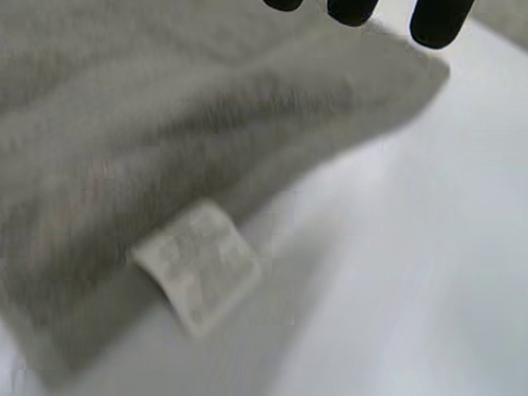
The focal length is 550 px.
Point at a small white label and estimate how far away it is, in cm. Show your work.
Pixel: (201, 265)
Endpoints: (170, 225), (233, 307)
Size in pixels = √((233 − 170)² + (307 − 225)²) = 103 px
True size ≈ 4.1 cm
Depth = focal length × true size / size in pixels = 550 × 4.1 / 103 = 21.9 cm
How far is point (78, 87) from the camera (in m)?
0.262
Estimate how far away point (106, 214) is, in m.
0.218
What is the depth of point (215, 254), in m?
0.223
